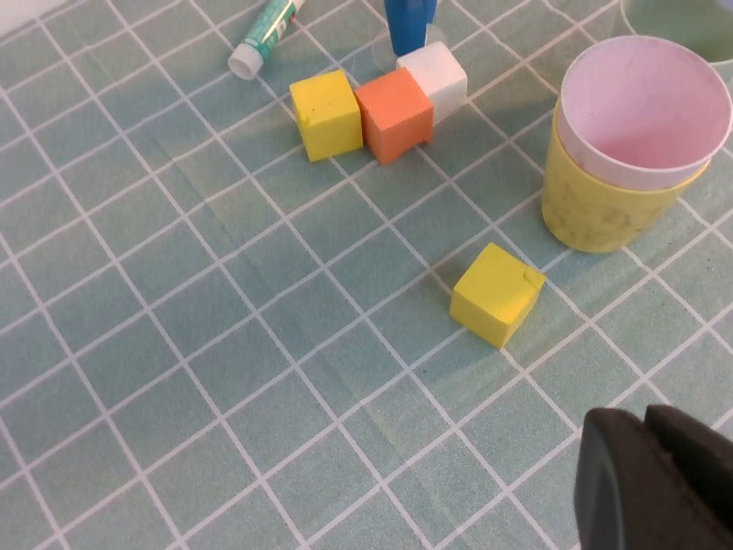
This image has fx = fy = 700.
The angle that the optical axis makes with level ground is 64°.
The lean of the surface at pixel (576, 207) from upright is 7°.
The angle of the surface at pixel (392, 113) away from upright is 88°.
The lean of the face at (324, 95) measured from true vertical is 89°.
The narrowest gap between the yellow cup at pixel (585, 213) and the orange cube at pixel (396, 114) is 7.5 centimeters.
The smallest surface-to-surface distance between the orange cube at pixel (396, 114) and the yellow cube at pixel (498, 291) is 9.3 centimeters.
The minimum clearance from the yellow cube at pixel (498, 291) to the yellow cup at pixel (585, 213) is 3.1 centimeters.
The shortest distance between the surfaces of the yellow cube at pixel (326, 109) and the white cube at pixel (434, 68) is 3.5 centimeters.
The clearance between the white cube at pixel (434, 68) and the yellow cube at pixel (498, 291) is 11.0 centimeters.
